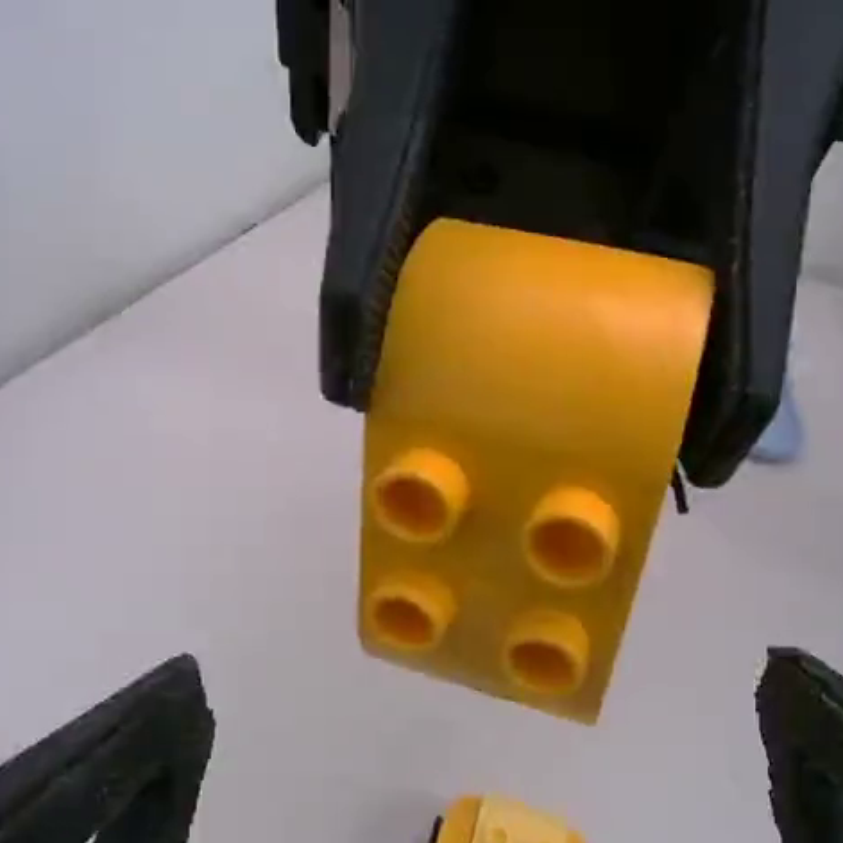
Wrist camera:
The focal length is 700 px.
Operator: For alignment with the yellow lego block located at column 541, row 357, how much vertical motion in the tool frame does the gripper need? (Unit: cm) Round it. Answer in JSON. Count down as positive.
Robot: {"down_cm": -5}
